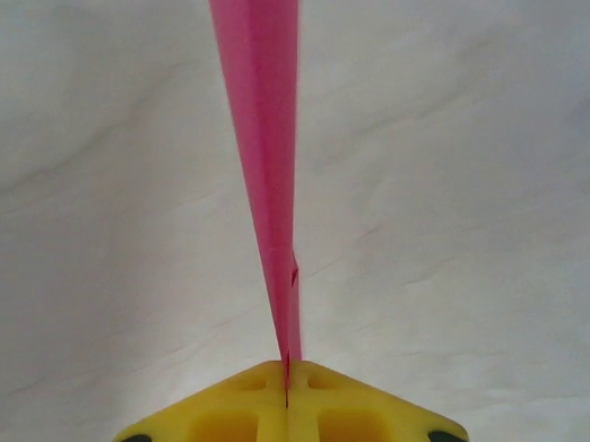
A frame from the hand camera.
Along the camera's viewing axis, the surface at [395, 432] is 6.5 centimeters out.
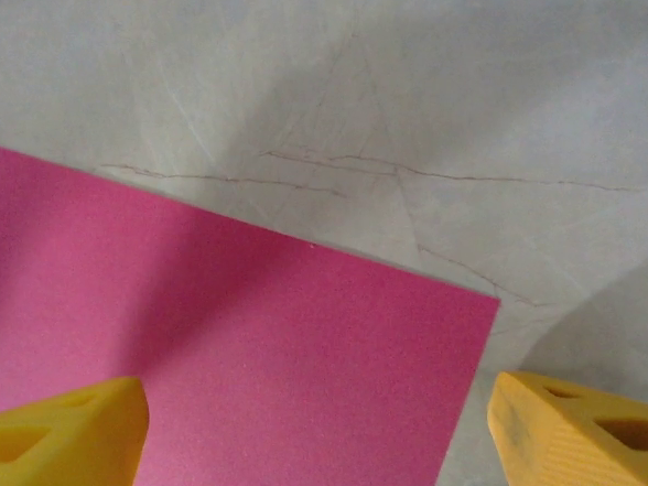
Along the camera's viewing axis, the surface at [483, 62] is 8.6 centimeters out.
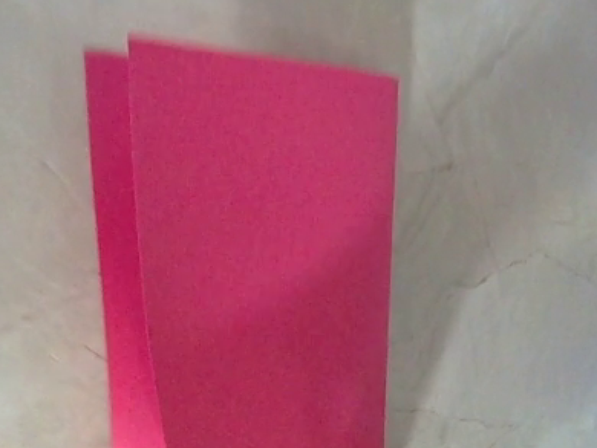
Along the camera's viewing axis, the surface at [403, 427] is 22.0 centimeters out.
